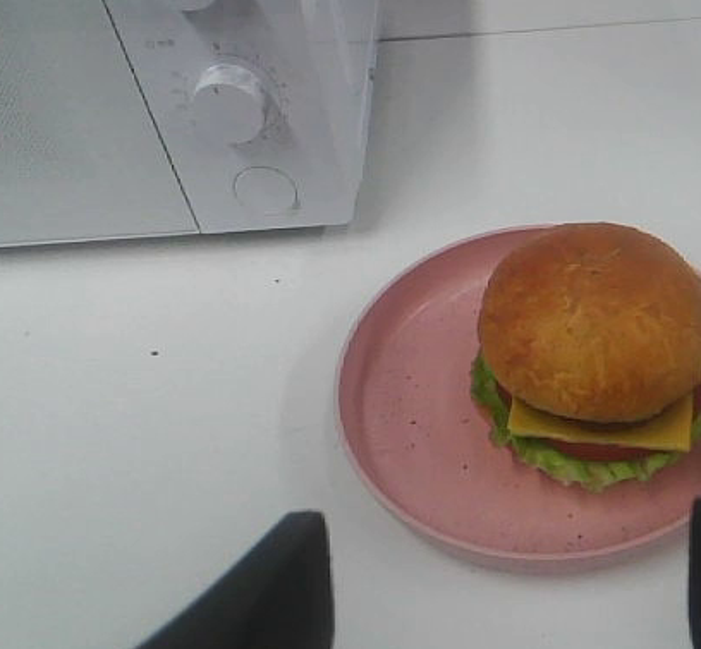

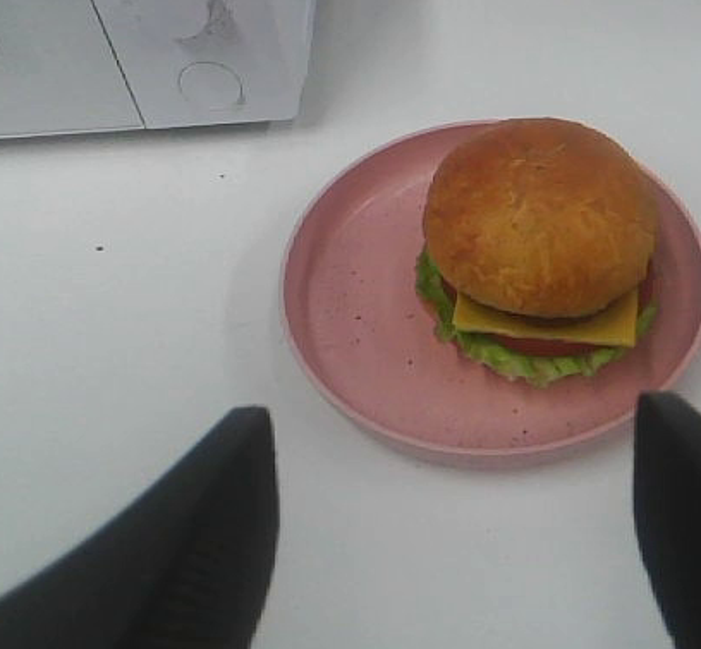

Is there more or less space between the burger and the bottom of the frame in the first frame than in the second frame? Less
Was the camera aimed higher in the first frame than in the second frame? Yes
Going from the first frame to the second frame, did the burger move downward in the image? No
